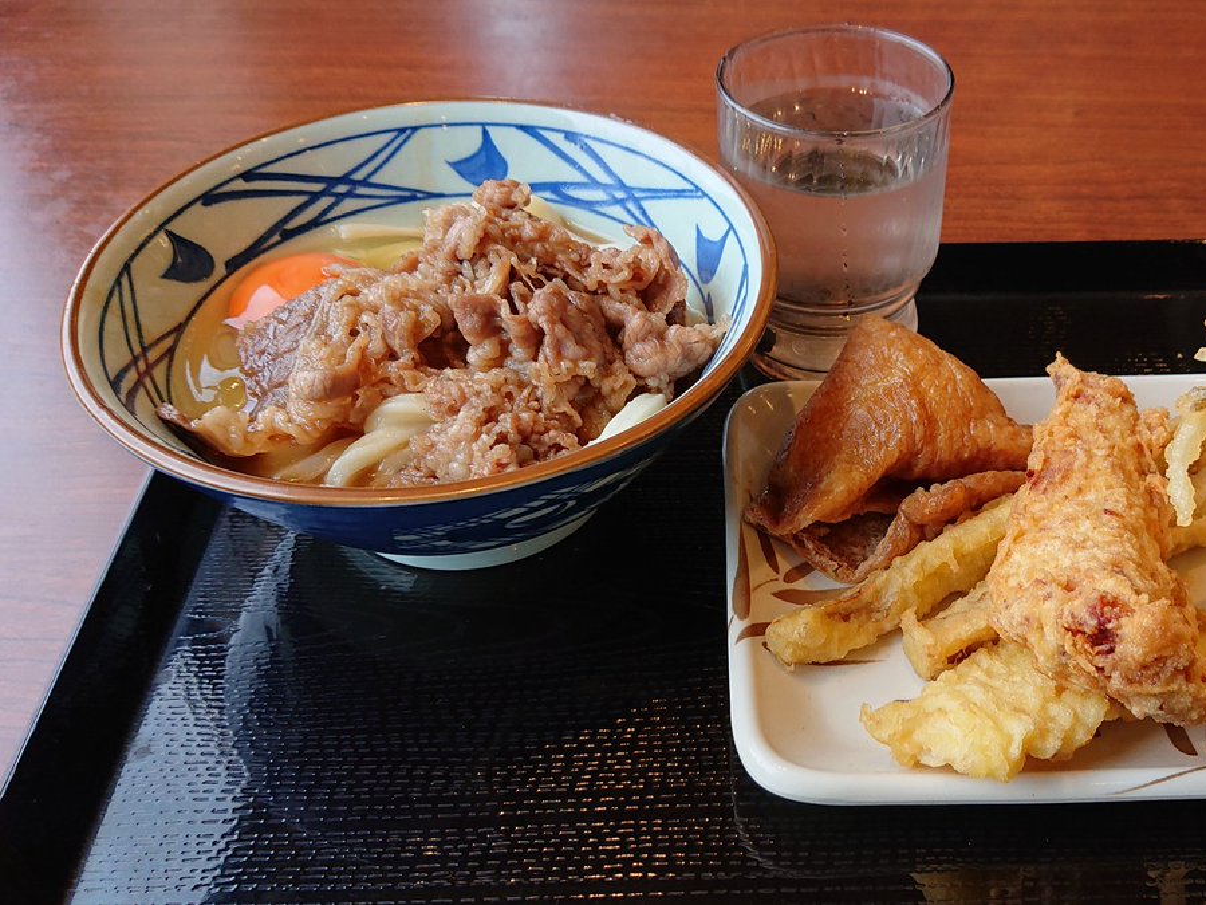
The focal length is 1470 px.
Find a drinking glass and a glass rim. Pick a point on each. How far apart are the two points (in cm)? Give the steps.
Drinking glass: at (838, 177), depth ~ 42.5 cm
Glass rim: at (836, 30), depth ~ 45.5 cm
Difference in the image plane ~ 5.2 cm
Depth difference = 45.5 - 42.5 = 3.0 cm
Straight-line distance = sqrt(difference in the image plane**2 + depth difference**2) = sqrt(5.2**2 + 3.0**2) = 6.0 cm
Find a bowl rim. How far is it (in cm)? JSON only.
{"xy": [409, 494], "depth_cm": 31.4}
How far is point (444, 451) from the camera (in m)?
0.347
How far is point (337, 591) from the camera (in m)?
0.375
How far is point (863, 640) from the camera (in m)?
0.354
